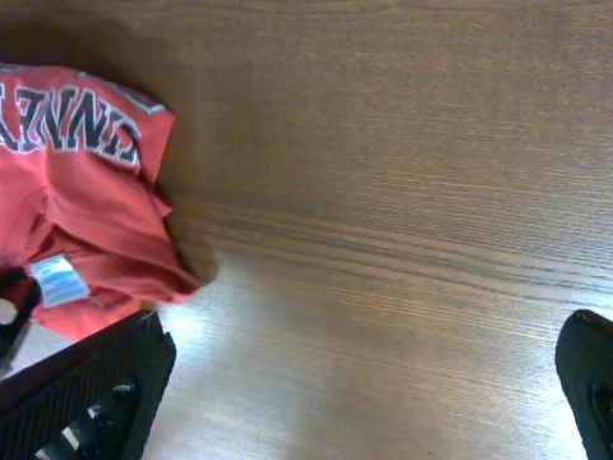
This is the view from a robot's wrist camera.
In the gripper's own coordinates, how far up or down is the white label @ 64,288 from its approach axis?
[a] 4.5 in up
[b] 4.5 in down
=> [b]
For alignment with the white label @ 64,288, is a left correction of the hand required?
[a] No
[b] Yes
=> [b]
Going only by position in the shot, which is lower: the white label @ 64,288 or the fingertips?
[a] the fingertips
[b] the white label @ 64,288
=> [a]
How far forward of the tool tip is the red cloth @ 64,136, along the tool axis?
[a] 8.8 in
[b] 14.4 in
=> [a]
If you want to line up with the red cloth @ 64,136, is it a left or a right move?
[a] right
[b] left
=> [b]
